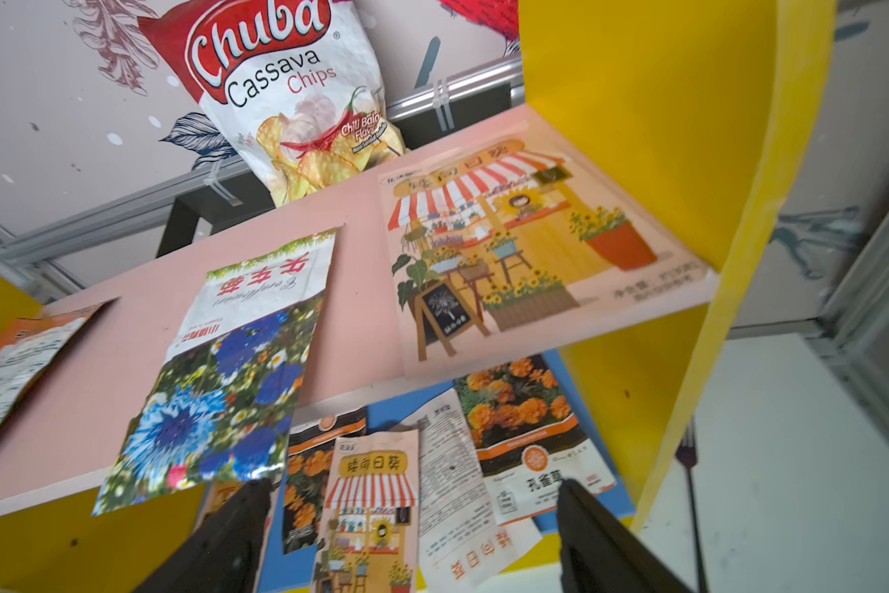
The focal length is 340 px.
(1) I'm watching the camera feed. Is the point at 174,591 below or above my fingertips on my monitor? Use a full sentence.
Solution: In the picture, the point at 174,591 is below the fingertips.
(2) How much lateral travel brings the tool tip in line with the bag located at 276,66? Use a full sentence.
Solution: I need to move sideways to line up with the bag located at 276,66, and the move is 11.2 cm to the left.
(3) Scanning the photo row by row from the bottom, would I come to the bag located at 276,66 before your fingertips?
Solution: No.
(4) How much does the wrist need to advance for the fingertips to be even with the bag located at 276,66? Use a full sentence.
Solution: Moving straight along its axis, the tool tip reaches the level of the bag located at 276,66 after 26.9 cm.
